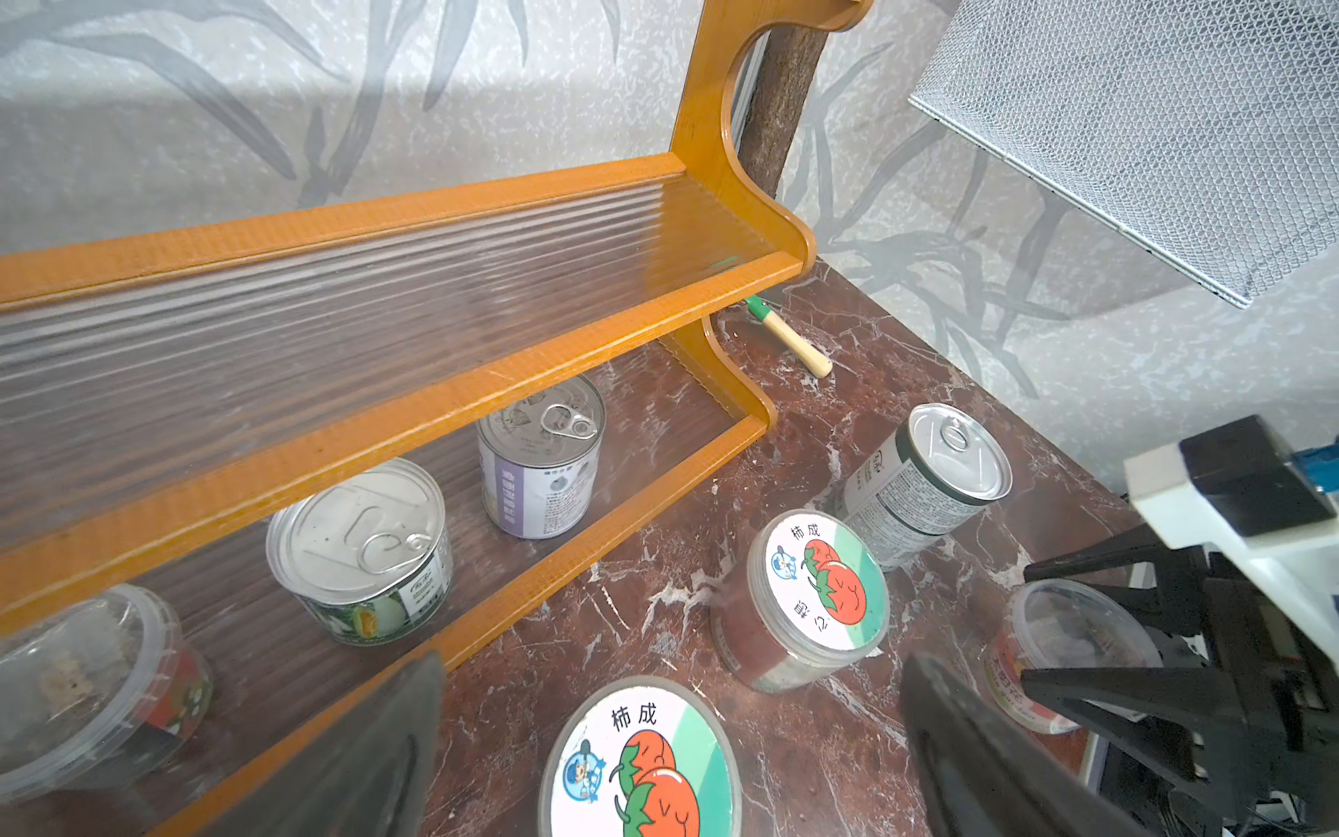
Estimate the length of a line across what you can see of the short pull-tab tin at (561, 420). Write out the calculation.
Real span ≈ 3.4 cm
Endpoints: (542, 411), (593, 436)
Span in pixels = √((593 - 542)² + (436 - 411)²) = 57 px
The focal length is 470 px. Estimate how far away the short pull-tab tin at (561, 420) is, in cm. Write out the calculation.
Distance from the camera = focal length · real span / span in pixels = 470 · 3.4 / 57 = 28.0 cm
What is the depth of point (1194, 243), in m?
0.43
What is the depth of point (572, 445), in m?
0.27
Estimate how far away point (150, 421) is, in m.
0.16
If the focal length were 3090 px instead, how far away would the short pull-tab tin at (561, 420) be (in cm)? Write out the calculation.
Distance from the camera = focal length · real span / span in pixels = 3090 · 3.4 / 57 = 184.3 cm
